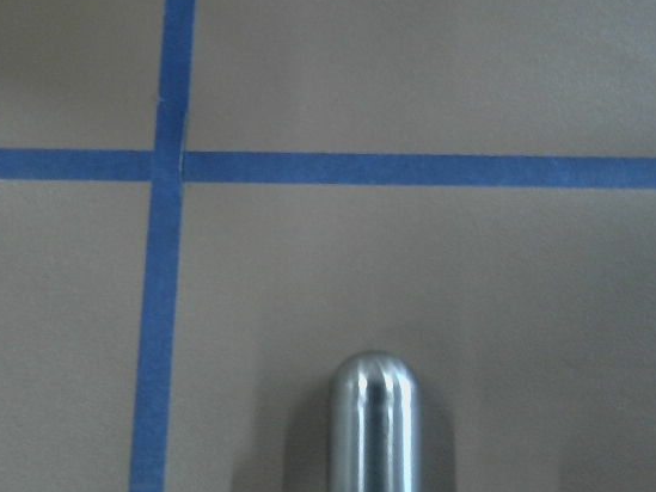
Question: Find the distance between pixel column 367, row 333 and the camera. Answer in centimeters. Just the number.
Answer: 16.1

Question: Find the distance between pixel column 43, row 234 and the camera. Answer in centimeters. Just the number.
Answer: 16.7

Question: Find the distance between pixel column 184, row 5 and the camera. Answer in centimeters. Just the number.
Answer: 17.7

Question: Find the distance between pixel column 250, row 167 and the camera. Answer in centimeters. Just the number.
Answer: 16.9

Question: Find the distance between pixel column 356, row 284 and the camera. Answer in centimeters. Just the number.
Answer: 16.3

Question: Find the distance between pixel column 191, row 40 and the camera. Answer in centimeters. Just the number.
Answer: 17.5

